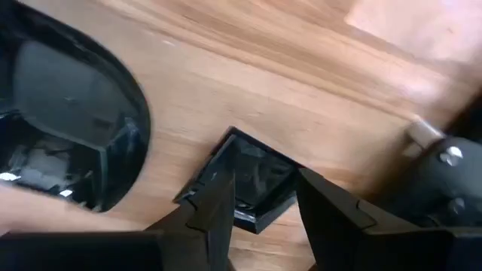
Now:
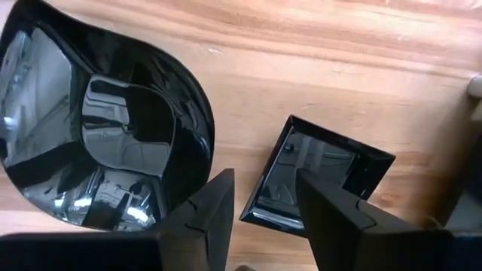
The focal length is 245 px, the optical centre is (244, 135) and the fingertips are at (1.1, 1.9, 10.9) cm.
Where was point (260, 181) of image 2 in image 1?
[199, 170]
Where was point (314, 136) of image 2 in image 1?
[254, 145]
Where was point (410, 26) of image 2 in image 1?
[373, 63]
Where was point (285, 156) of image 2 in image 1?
[222, 157]
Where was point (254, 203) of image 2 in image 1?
[191, 188]
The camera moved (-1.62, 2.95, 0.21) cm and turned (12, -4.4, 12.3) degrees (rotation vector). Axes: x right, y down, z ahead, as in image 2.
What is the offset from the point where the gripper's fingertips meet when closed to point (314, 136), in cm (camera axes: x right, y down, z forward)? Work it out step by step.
In image 1: (254, 145)
Lens distortion: small
Without the rotation = (254, 145) rotated by (-12, 4.4, -12.3) degrees = (281, 193)
Disparity in y = 193 − 136 = 57 px
Pixels from centre = 193 − 135 = 58 px
Depth = (focal length × move down − pixels from centre × move ahead) ÷ disparity = (245 × 2.95 − 58 × 0.21) ÷ 57 = (722.75 − 12.18) ÷ 57 = 710.57 ÷ 57 = 12.5 cm
Right of the camera = (x − centre x) × depth ÷ focal length = (314 − 244) × 12.5 ÷ 245 = 3.6 cm
Down from the camera = (y − centre y) × depth ÷ focal length = (136 − 135) × 12.5 ÷ 245 = 0.1 cm
Offset = (right, down, depth) − fingertips = (3.6, 0.1, 12.5) − (1.1, 1.9, 10.9) = (2.5, -1.8, 1.6) cm
Between the fingers? no
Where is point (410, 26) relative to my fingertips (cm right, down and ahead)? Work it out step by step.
In image 1: (373, 63)
Lens distortion: small
Without the rotation = (373, 63) rotated by (-12, 4.4, -12.3) degrees = (378, 87)
Disparity in y = 87 − 26 = 61 px
Pixels from centre = 87 − 135 = -48 px
Depth = (focal length × move down − pixels from centre × move ahead) ÷ disparity = (245 × 2.95 − (-48) × 0.21) ÷ 61 = (722.75 − (-10.08)) ÷ 61 = 732.83 ÷ 61 = 12.0 cm
Right of the camera = (x − centre x) × depth ÷ focal length = (410 − 244) × 12.0 ÷ 245 = 8.1 cm
Down from the camera = (y − centre y) × depth ÷ focal length = (26 − 135) × 12.0 ÷ 245 = -5.3 cm
Offset = (right, down, depth) − fingertips = (8.1, -5.3, 12.0) − (1.1, 1.9, 10.9) = (7.0, -7.2, 1.1) cm
Between the fingers? no
